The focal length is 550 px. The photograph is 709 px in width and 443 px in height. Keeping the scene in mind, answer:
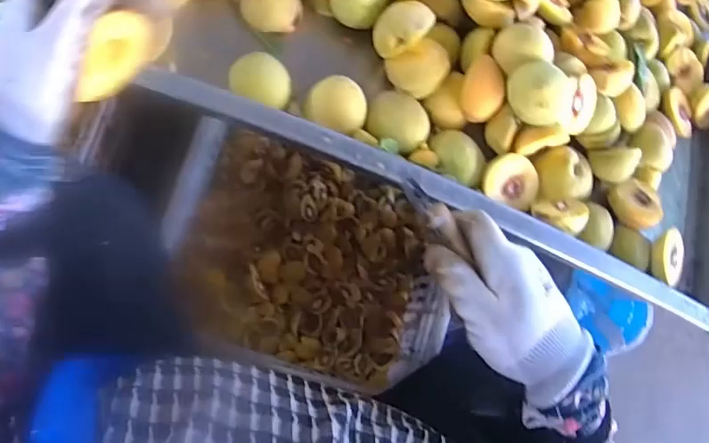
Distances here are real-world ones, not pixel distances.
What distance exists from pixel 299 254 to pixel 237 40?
313mm

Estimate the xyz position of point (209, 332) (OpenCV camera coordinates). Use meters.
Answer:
(-0.168, 0.132, 0.621)

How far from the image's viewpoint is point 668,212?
639mm

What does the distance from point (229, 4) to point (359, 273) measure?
15.61 inches

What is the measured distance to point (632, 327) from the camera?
0.71 meters

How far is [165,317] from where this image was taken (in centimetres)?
47.7

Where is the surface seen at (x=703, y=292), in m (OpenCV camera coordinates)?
(0.435, 0.082, 0.567)

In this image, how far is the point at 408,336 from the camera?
2.322 ft

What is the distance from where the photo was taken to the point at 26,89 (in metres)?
0.22

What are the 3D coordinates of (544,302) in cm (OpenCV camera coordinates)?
(12.7, 5.1, 34.4)

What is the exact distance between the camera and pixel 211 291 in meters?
0.66

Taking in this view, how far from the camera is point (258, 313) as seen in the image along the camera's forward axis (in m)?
0.67

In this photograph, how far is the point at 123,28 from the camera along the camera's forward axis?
0.28 metres

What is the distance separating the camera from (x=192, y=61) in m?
0.52
